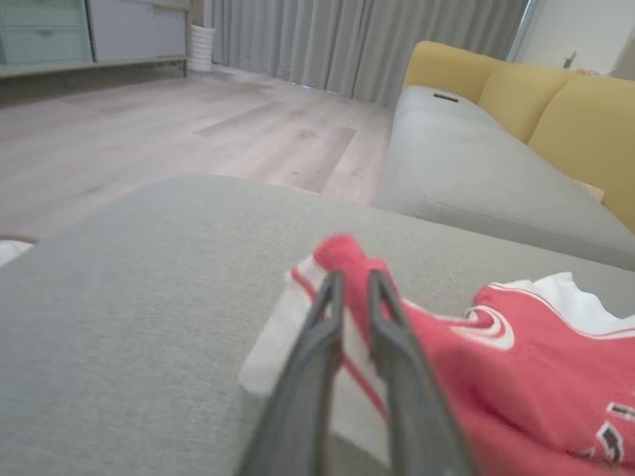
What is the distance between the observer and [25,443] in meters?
0.17

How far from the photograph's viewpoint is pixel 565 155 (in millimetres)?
1108

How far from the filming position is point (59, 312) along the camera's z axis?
0.24m

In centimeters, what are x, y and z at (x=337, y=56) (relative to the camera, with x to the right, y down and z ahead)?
(21.3, -193.3, 347.9)

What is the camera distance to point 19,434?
0.17 m

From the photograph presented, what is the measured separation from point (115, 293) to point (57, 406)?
0.09m

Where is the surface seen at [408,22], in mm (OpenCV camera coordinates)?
(906, -2161, 3174)

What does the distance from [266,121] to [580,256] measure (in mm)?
1932

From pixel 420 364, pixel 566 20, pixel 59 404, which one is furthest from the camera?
pixel 566 20

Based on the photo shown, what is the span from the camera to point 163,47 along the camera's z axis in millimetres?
2449

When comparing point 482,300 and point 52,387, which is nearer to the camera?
point 52,387

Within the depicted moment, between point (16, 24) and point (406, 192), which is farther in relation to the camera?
point (16, 24)

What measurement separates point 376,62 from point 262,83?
4.017ft

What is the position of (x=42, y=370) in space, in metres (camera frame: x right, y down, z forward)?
(-0.166, 0.080, 0.203)

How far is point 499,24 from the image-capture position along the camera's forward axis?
9.800ft

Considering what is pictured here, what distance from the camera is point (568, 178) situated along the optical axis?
90.4cm

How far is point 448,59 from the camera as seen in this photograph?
247.3cm

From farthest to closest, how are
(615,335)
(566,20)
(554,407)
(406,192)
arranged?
(566,20), (406,192), (615,335), (554,407)

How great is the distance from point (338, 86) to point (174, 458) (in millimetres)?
3900

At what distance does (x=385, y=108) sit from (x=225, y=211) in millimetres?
3518

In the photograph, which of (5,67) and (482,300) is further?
(5,67)

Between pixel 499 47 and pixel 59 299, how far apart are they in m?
3.99

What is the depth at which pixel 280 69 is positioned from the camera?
12.039 feet
